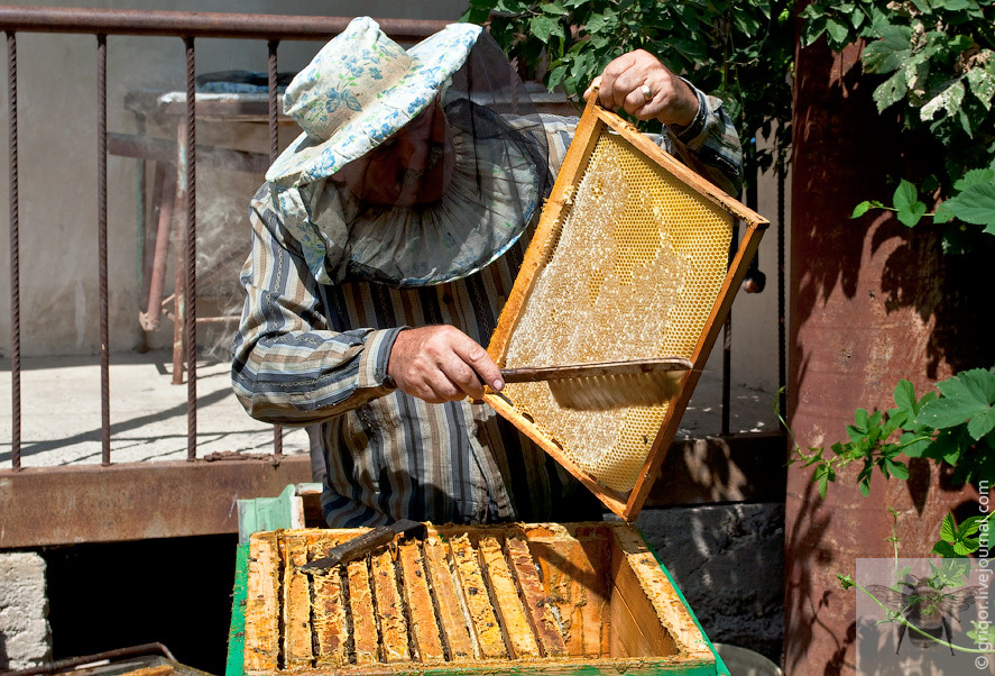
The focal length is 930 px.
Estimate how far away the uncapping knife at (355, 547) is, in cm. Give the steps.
Edge pixels: (299, 569), (424, 525)
Actual size across the view ≈ 21.1 cm
Size in pixels = √((424 − 299)² + (569 − 525)²) = 133 px
Depth = focal length × actual size ÷ size in pixels = 930 × 21.1 ÷ 133 = 147.5 cm
